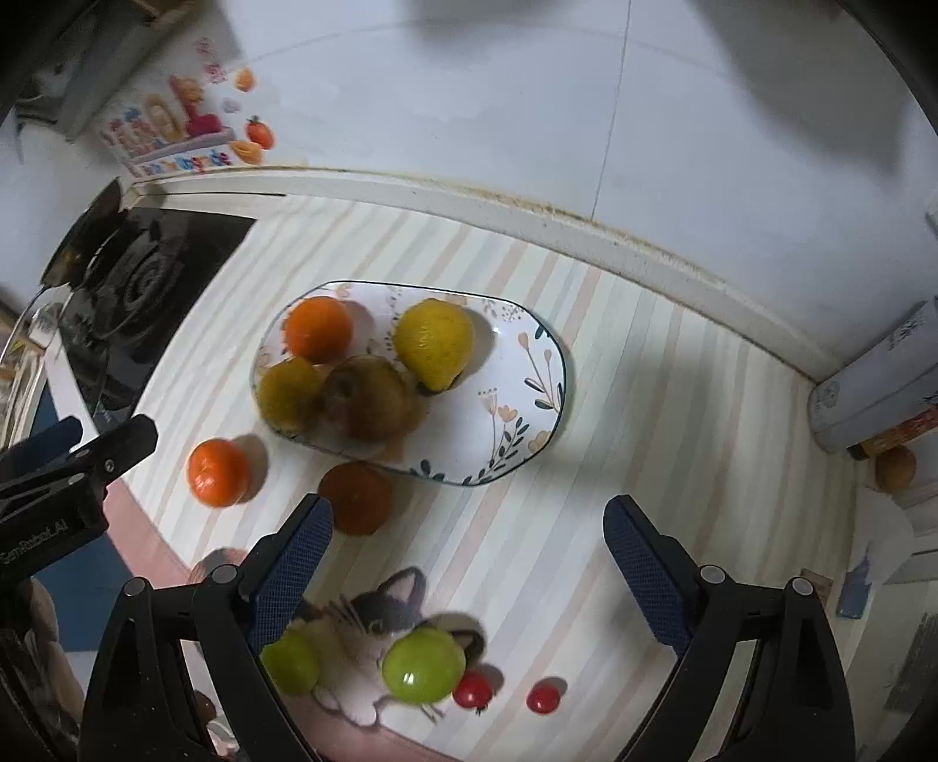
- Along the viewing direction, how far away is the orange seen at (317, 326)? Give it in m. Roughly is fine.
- 0.27 metres.
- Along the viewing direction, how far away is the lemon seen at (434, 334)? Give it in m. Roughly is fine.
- 0.25 metres.
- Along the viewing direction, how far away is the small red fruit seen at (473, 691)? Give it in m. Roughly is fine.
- 0.20 metres.
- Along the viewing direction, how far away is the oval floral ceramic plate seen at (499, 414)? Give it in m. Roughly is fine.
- 0.28 metres.
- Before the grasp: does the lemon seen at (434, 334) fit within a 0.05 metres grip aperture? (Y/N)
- N.
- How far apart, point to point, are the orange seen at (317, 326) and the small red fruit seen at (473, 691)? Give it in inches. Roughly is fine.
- 12 inches.
